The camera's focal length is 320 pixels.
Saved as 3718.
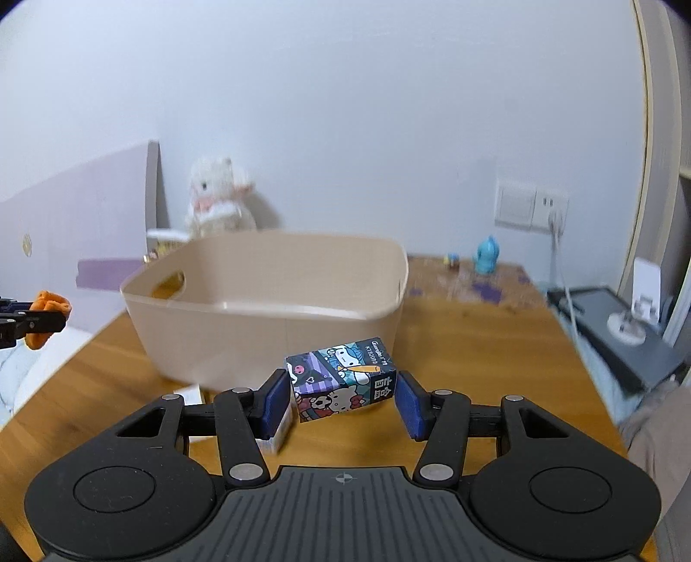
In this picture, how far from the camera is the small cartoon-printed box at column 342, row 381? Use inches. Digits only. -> 5.1
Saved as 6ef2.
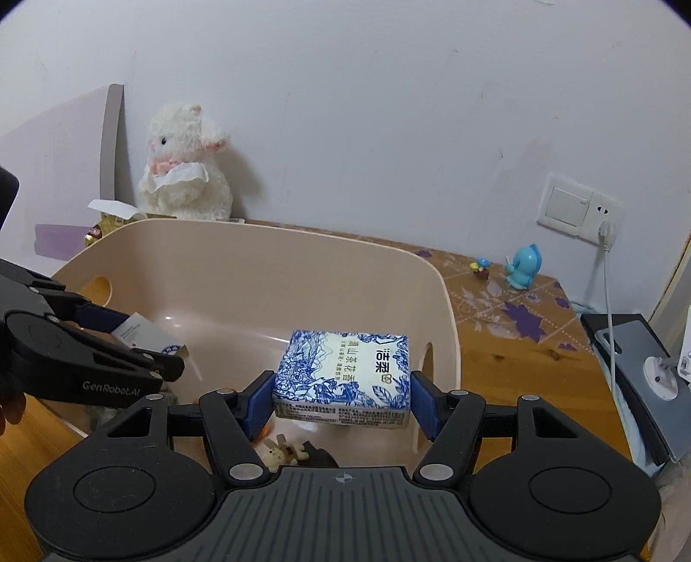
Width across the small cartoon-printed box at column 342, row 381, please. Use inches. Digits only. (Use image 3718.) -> 1.1
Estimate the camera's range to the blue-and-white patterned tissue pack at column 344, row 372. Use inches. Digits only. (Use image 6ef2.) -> 5.3
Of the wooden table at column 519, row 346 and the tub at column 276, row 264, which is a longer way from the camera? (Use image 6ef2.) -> wooden table
